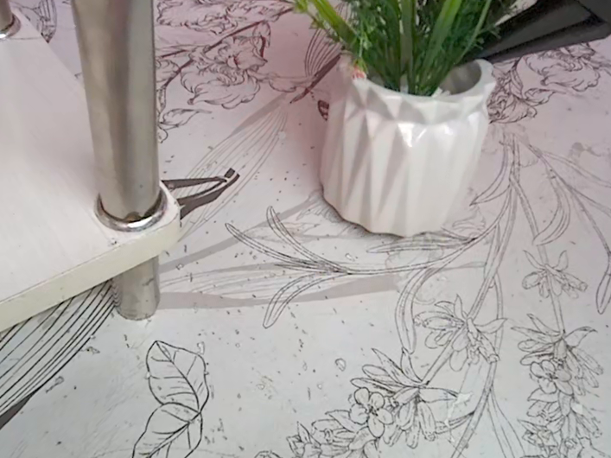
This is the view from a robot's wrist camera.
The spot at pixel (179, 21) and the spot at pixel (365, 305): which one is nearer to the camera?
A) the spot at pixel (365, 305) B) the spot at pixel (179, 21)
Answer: A
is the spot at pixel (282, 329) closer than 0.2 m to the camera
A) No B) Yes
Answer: A
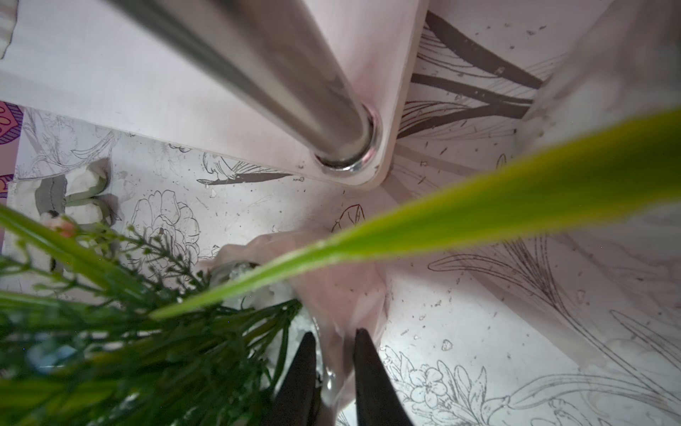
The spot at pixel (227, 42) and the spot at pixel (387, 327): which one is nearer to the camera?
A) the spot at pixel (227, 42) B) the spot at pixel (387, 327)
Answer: A
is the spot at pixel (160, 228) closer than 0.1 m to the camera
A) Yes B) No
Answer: B
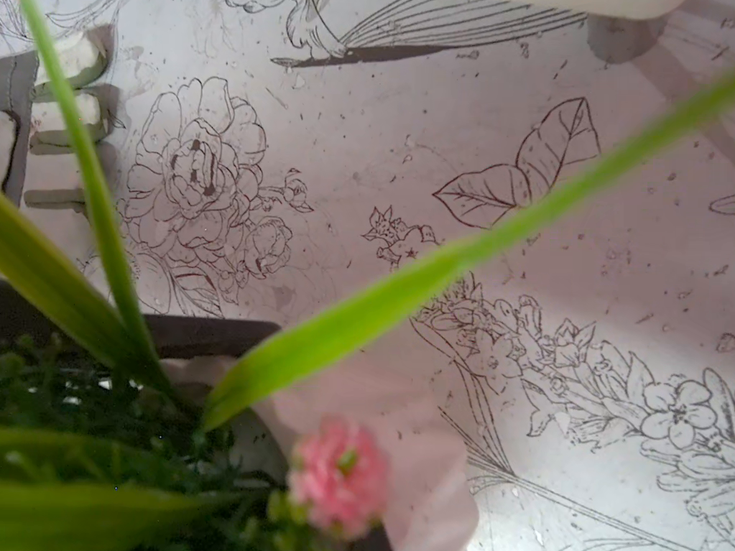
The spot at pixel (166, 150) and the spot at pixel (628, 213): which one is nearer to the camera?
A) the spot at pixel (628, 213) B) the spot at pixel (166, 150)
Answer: A
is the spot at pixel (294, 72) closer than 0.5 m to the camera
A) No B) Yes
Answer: B
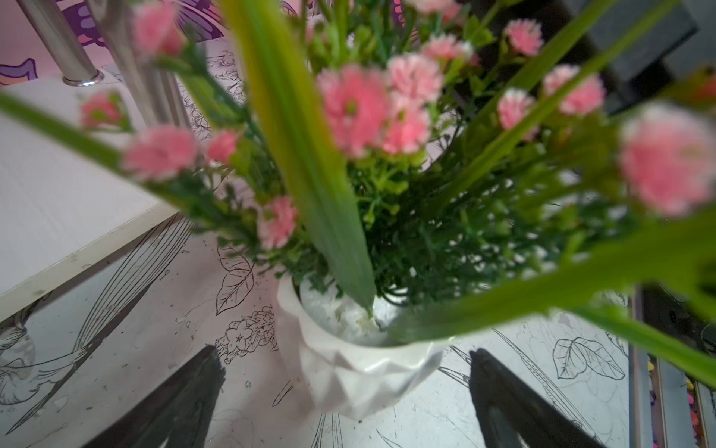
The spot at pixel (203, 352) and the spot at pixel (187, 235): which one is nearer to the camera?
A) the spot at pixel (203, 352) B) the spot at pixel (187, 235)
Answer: A
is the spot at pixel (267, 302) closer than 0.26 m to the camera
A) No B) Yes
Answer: B
